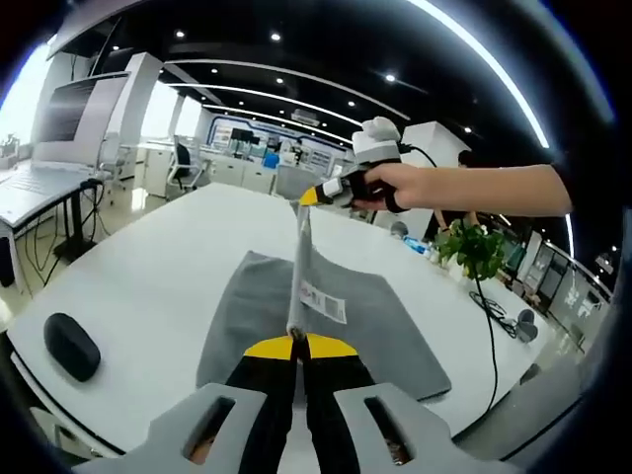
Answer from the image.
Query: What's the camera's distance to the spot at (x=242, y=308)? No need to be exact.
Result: approximately 29 centimetres
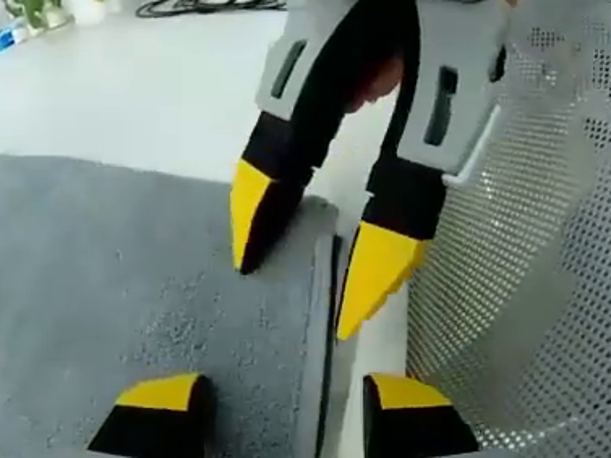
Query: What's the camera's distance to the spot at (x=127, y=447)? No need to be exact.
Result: approximately 6 centimetres
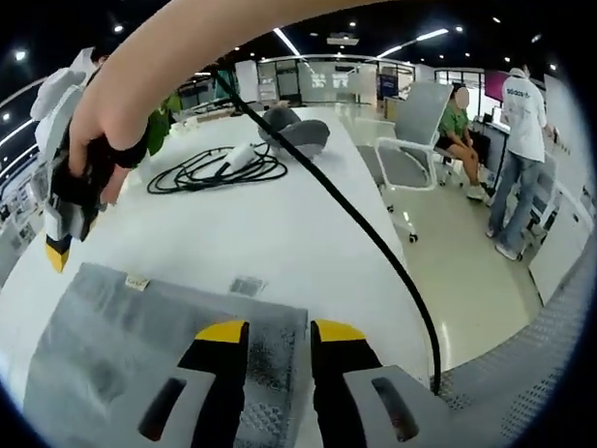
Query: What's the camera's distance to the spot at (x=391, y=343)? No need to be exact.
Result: approximately 11 centimetres
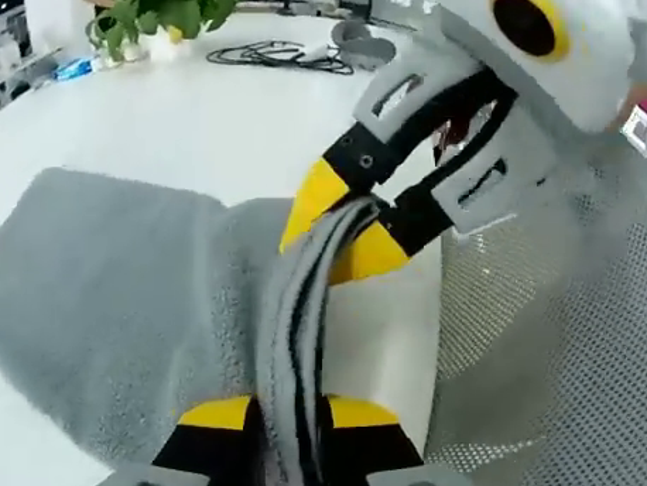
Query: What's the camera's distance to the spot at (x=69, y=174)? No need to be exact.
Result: approximately 23 centimetres
